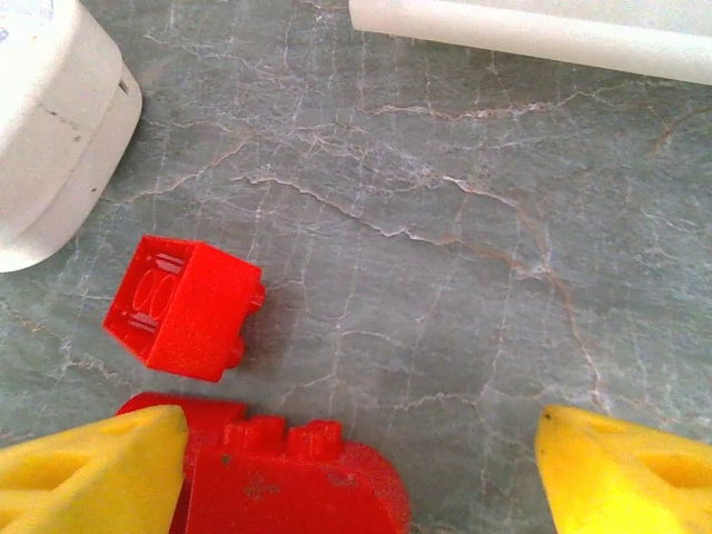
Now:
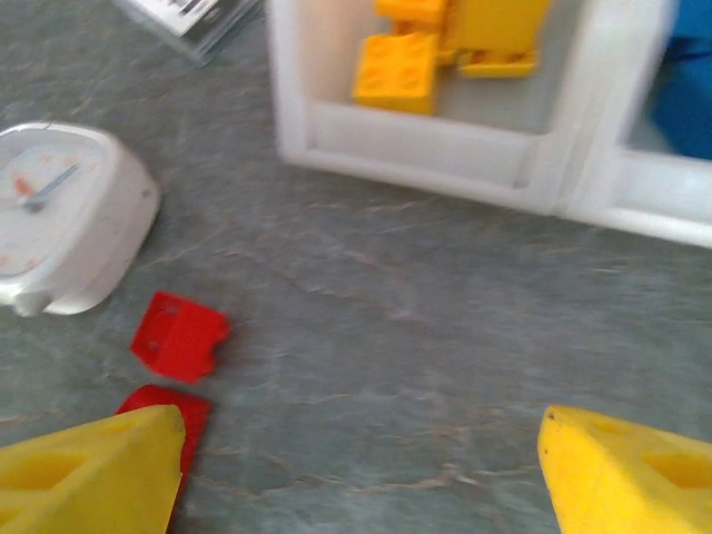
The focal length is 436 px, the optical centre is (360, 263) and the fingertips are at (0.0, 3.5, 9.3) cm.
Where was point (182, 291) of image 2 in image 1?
[183, 236]
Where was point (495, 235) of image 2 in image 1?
[680, 150]
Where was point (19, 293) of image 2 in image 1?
out of view
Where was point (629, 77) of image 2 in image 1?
out of view
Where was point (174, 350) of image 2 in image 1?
[177, 327]
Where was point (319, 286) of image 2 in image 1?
[402, 228]
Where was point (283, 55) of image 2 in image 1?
out of view
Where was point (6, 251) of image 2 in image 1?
out of view
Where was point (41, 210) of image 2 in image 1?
out of view
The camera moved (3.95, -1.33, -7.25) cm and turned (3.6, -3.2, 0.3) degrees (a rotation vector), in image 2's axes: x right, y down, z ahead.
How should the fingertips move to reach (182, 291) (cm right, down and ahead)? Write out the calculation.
Match in image 1: (183, 236)
Lens distortion: small
With the camera's turn undone = (183, 236) rotated by (-3.6, 3.2, -0.3) degrees = (211, 265)
Disparity in x = 211 − 182 = 29 px
Pixels from centre = 211 − 360 = -149 px
Depth = (focal length × move right − pixels from centre × move ahead) ÷ disparity = (436 × 3.95 − (-149) × (-7.25)) ÷ 29 = (1722.2 − 1080.25) ÷ 29 = 641.95 ÷ 29 = 22.1 cm
Right of the camera = (x − centre x) × depth ÷ focal length = (182 − 360) × 22.1 ÷ 436 = -9.0 cm
Down from the camera = (y − centre y) × depth ÷ focal length = (291 − 263) × 22.1 ÷ 436 = 1.4 cm
From the fingertips = (right, down, depth) − fingertips = (-9.0, 1.4, 22.1) − (0.0, 3.5, 9.3) = (-9.0, -2.1, 12.8) cm
Between the fingers? no
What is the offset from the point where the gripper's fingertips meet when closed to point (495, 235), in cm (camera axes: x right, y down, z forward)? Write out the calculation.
Match in image 1: (680, 150)
Lens distortion: small
With the camera's turn undone = (680, 150) rotated by (-3.6, 3.2, -0.3) degrees = (713, 173)
Disparity in x = 713 − 495 = 218 px
Pixels from centre = 713 − 360 = 353 px
Depth = (focal length × move right − pixels from centre × move ahead) ÷ disparity = (436 × 3.95 − 353 × (-7.25)) ÷ 218 = (1722.2 − (-2559.25)) ÷ 218 = 4281.45 ÷ 218 = 19.6 cm
Right of the camera = (x − centre x) × depth ÷ focal length = (495 − 360) × 19.6 ÷ 436 = 6.1 cm
Down from the camera = (y − centre y) × depth ÷ focal length = (235 − 263) × 19.6 ÷ 436 = -1.3 cm
From the fingertips = (right, down, depth) − fingertips = (6.1, -1.3, 19.6) − (0.0, 3.5, 9.3) = (6.1, -4.8, 10.3) cm
Between the fingers? no
